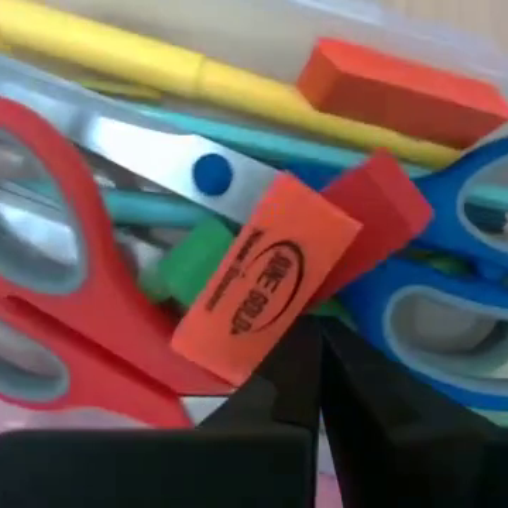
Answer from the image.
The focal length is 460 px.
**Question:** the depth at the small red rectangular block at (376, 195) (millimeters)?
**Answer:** 95 mm, roughly.

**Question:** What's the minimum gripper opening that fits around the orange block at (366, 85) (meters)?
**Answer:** Looks like 0.016 m.

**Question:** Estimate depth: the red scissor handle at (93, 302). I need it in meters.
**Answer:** Roughly 0.107 m.

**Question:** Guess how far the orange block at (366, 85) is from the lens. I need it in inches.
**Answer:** Roughly 4.0 in.

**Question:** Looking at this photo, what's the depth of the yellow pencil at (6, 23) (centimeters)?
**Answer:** It's roughly 10.6 cm from the lens.

